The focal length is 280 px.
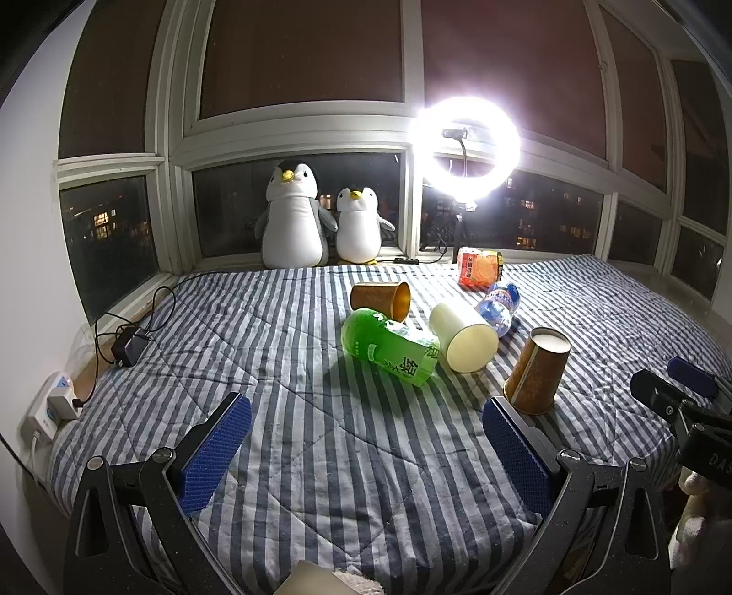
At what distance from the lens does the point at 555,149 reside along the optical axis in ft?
2.233

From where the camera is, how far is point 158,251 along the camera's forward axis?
0.679m

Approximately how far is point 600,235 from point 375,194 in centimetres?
101.0

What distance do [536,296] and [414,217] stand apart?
412 mm

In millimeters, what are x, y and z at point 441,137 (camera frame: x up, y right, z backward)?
(478, 203, -650)

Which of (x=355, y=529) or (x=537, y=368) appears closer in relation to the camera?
(x=355, y=529)

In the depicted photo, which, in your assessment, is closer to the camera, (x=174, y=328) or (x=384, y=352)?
(x=384, y=352)

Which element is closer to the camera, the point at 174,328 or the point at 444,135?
the point at 174,328

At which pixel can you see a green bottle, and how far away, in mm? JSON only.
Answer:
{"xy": [389, 345], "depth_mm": 334}

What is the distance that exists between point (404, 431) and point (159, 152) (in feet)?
3.002

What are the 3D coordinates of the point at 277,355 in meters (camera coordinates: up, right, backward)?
(-0.063, -0.128, -0.385)

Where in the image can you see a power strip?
(50, 407)

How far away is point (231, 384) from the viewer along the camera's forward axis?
1.079 feet

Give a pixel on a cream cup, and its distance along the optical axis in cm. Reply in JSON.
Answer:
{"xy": [463, 336], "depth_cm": 33.3}

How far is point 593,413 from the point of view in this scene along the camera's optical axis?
0.855ft

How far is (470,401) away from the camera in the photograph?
308mm

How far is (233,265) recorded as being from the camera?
2.552ft

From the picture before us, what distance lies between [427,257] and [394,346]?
56.2 cm

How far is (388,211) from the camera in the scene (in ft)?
2.665

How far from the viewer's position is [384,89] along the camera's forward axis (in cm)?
60.5

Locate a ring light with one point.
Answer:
[465, 149]
